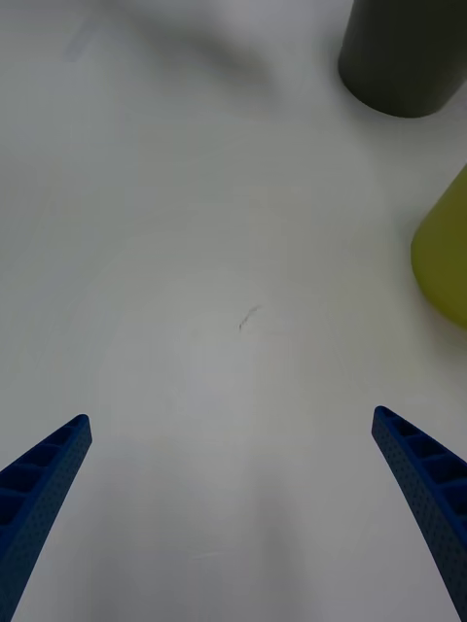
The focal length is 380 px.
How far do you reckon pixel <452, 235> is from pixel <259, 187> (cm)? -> They're about 19.8 centimetres apart.
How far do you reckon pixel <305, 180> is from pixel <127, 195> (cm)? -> They're about 19.9 centimetres apart.
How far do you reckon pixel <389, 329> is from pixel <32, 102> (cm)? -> They're about 45.3 centimetres apart.
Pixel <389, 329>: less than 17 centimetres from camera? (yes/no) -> no
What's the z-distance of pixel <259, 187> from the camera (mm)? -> Roughly 420 millimetres.
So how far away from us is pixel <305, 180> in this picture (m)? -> The depth is 0.436 metres.
